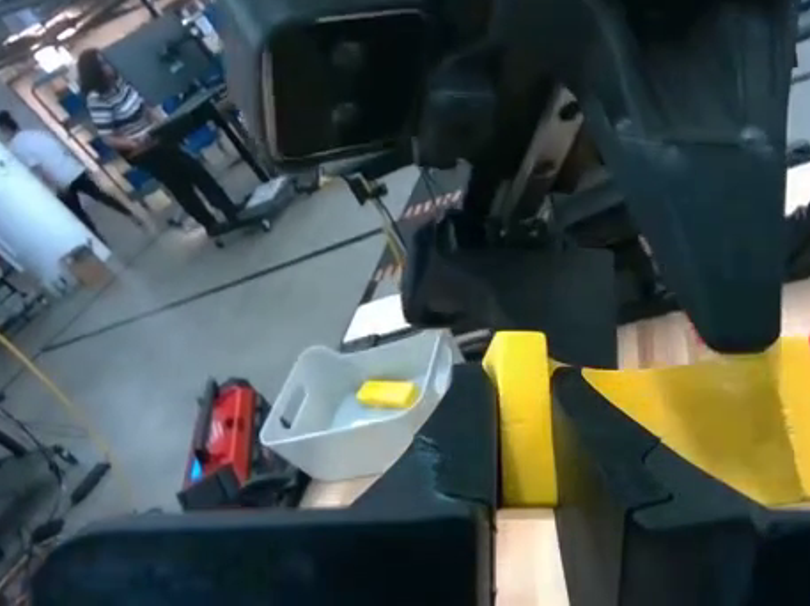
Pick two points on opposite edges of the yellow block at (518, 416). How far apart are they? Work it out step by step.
Real span ≈ 2.9 cm
Opposite edges: (515, 331), (523, 505)
Apparent span = sqrt((523 - 515)^2 + (505 - 331)^2) = 174 px
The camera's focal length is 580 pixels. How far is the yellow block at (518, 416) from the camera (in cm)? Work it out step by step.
Depth = focal length * real span / apparent span = 580 * 2.9 / 174 = 9.7 cm
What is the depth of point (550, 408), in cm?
9.7
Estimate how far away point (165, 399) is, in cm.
299.7
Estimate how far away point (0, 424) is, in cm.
305.3
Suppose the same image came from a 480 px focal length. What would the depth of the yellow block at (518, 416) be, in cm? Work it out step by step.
Depth = focal length * real span / apparent span = 480 * 2.9 / 174 = 8.0 cm
